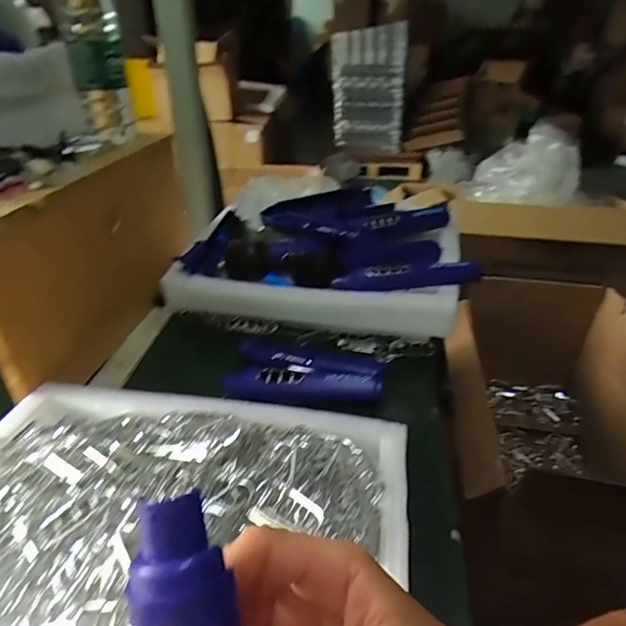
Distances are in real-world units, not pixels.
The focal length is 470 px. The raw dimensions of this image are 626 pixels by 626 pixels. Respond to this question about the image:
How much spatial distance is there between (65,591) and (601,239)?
4.004 ft

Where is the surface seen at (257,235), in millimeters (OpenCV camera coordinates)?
(-80, -112, 678)

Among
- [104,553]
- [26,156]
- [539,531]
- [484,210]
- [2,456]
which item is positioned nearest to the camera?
[104,553]

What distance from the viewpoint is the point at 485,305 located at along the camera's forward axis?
0.941m

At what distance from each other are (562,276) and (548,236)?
0.274 m

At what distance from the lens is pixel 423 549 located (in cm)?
63.1

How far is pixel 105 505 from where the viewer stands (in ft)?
1.077

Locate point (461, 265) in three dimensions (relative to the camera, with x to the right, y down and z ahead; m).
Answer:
(0.171, -0.055, 0.545)

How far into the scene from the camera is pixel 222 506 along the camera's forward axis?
333mm

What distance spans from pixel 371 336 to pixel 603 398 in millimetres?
629

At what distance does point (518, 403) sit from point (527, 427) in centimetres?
6.4

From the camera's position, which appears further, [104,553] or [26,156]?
[26,156]

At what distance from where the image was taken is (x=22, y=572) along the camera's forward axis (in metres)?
0.303

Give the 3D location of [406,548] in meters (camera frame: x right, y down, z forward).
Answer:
(0.064, 0.160, 0.321)

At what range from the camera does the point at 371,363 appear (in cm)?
54.4

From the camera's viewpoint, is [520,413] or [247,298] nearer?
[247,298]

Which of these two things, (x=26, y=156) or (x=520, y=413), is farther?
(x=520, y=413)

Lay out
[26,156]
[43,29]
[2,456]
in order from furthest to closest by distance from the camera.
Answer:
[43,29]
[26,156]
[2,456]

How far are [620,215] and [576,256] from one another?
0.138m

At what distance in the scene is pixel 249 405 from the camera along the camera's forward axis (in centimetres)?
43.6

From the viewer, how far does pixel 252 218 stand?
0.722 metres

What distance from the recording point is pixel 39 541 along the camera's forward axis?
315 mm

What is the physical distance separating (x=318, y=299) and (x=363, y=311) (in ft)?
0.177
